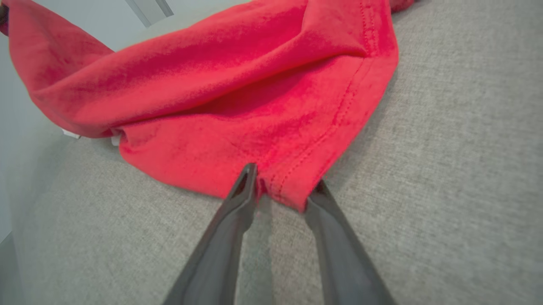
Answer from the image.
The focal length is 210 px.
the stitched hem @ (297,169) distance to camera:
98 mm
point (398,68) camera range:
124 mm
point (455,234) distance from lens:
71 mm
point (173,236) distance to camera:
115 mm
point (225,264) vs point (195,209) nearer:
point (225,264)
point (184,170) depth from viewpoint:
126 mm
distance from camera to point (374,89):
110 mm
